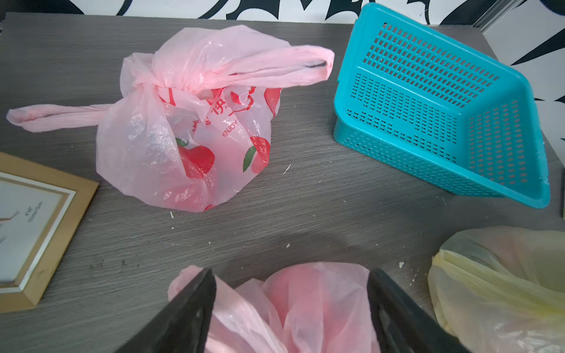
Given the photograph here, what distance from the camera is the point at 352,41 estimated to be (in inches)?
12.65

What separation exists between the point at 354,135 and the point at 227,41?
0.701 feet

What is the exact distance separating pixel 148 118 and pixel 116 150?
4.7 centimetres

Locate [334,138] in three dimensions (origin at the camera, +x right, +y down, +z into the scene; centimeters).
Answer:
(9.0, -5.6, 36.9)

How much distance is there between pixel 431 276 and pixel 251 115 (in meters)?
0.35

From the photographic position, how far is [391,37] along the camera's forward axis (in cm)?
39.6

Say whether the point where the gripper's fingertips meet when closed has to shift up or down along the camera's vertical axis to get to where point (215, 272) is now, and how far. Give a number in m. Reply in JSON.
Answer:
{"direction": "down", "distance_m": 0.083}

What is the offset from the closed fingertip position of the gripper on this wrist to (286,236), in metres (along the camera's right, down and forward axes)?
(0.000, 0.046, 0.212)

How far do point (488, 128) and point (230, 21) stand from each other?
1.909 ft

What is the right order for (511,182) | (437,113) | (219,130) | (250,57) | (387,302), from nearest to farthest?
(387,302), (250,57), (219,130), (511,182), (437,113)

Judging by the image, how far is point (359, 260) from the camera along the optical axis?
31.5 centimetres

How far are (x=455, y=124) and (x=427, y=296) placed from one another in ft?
1.18

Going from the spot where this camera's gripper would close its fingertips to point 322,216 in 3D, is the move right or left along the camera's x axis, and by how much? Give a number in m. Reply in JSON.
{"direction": "right", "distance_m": 0.060}

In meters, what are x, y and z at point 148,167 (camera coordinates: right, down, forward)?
(-0.141, -0.003, 0.201)

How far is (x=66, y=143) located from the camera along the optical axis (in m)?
0.29

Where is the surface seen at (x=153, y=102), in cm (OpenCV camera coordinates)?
(-13.1, -6.3, 19.4)

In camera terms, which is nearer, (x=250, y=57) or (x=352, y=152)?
(x=250, y=57)

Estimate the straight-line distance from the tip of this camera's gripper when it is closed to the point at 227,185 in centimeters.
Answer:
17.7

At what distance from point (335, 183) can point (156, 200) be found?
0.27 m

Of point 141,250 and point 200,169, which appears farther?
point 141,250

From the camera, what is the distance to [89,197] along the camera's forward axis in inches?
10.52

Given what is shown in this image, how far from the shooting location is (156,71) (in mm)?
195

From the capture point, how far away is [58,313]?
23.3cm

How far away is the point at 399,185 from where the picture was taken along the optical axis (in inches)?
14.75

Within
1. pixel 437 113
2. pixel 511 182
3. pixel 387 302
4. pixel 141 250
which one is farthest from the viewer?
pixel 437 113

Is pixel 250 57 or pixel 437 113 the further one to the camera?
pixel 437 113

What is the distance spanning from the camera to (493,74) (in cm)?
39.0
